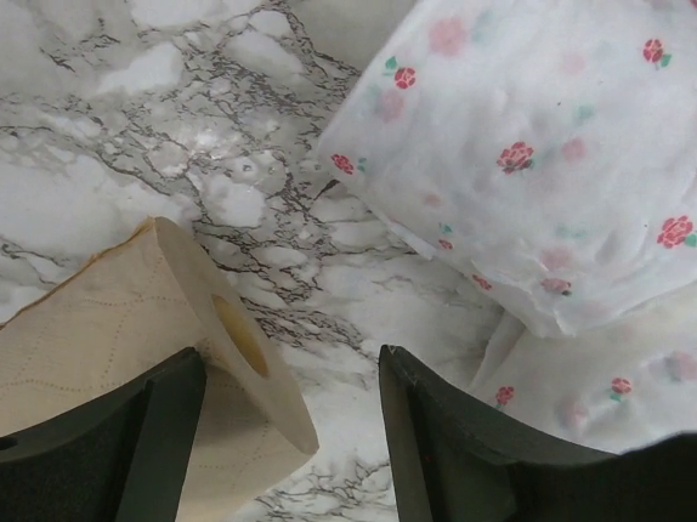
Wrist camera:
Prompt: Would a person carrying the dotted rolls over to the tan roll have to move it toward the right or the left side of the photo?
Response: left

Prompt: Going by the picture alone, is the dotted rolls up or down from the tan roll? One word.
Response: up

